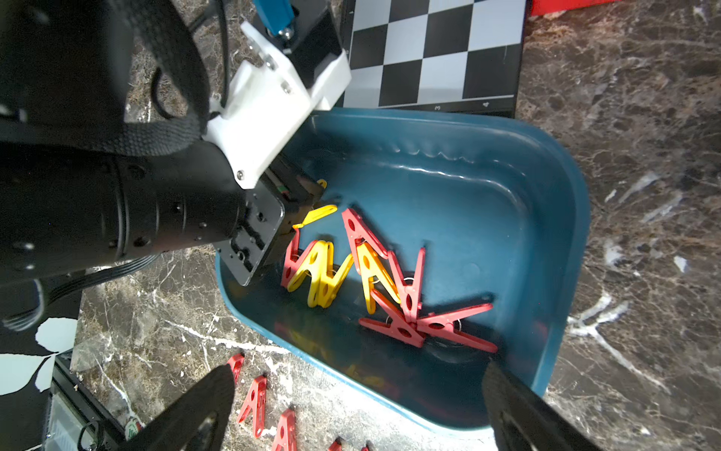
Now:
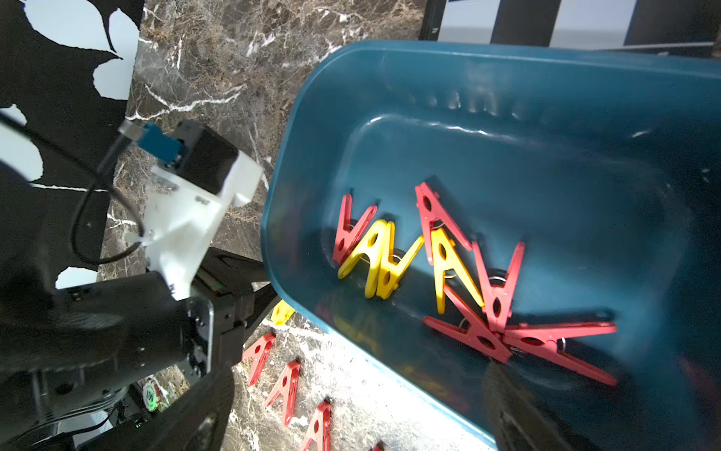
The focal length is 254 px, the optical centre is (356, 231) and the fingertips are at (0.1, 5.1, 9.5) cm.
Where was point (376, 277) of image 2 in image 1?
[317, 289]
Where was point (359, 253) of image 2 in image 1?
[303, 270]
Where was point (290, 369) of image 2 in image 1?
[257, 383]
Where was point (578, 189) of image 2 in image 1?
[459, 203]
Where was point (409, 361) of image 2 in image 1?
[351, 360]
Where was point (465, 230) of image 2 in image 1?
[384, 243]
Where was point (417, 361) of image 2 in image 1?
[358, 359]
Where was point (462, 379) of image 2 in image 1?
[391, 366]
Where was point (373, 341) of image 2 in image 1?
[321, 347]
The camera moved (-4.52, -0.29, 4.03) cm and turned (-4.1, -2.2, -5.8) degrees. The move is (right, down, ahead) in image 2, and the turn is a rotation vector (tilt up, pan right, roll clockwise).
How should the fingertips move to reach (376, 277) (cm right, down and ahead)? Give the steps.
In image 1: (317, 289)
Lens distortion: small
With the camera's turn undone = (317, 289) rotated by (4.1, 2.2, 5.8) degrees = (323, 266)
Shift in x = 323 - 376 = -53 px
Pixels from centre = 323 - 356 = -33 px
Depth = (focal length * move right - pixels from centre * move ahead) / shift = (254 * (-4.52) - (-33) * 4.03) / (-53) = (-1148.08 - (-132.99)) / (-53) = -1015.09 / (-53) = 19.2 cm
Right of the camera: about 1.5 cm
Down from the camera: about 3.2 cm
From the fingertips = (right, down, depth) - fingertips = (1.5, 3.2, 19.2) - (0.1, 5.1, 9.5) = (1.4, -1.9, 9.7) cm
Between the fingers? no
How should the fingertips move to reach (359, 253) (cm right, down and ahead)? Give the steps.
In image 1: (303, 270)
Lens distortion: small
With the camera's turn undone = (303, 270) rotated by (4.1, 2.2, 5.8) degrees = (311, 246)
Shift in x = 311 - 359 = -48 px
Pixels from centre = 311 - 356 = -45 px
Depth = (focal length * move right - pixels from centre * move ahead) / shift = (254 * (-4.52) - (-45) * 4.03) / (-48) = (-1148.08 - (-181.35)) / (-48) = -966.73 / (-48) = 20.1 cm
Right of the camera = (x - centre x) * depth / focal length = (359 - 356) * 20.1 / 254 = 0.2 cm
Down from the camera = (y - centre y) * depth / focal length = (253 - 231) * 20.1 / 254 = 1.7 cm
From the fingertips = (right, down, depth) - fingertips = (0.2, 1.7, 20.1) - (0.1, 5.1, 9.5) = (0.1, -3.4, 10.6) cm
Between the fingers? no
